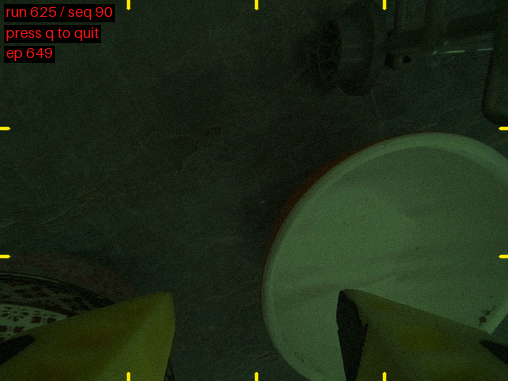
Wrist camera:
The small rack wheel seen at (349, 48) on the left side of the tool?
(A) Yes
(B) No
(B) No
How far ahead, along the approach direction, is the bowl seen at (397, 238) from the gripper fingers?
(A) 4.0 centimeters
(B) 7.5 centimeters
(B) 7.5 centimeters
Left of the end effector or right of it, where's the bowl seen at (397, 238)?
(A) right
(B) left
(A) right
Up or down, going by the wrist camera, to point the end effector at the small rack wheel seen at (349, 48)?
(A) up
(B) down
(A) up
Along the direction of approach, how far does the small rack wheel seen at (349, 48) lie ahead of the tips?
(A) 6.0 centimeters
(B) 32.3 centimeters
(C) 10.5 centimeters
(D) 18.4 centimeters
(A) 6.0 centimeters
